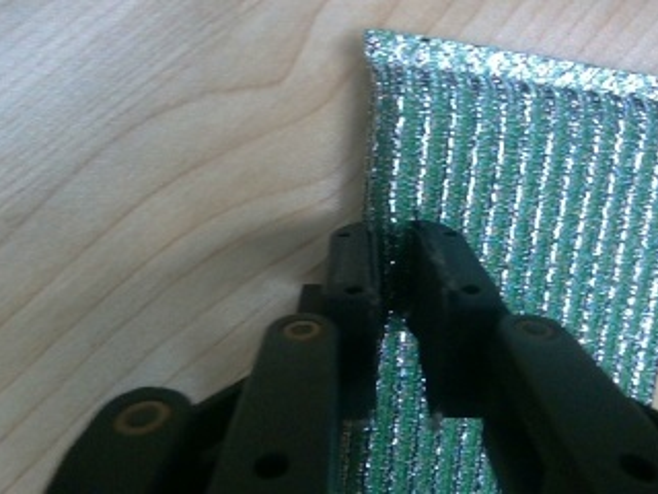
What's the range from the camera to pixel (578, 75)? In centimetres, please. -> 10 cm
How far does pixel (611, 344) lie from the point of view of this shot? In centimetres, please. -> 11 cm
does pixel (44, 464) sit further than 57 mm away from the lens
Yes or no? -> Yes
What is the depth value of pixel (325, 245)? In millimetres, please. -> 114 mm
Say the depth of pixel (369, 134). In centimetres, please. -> 10 cm
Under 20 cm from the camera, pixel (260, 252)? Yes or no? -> Yes
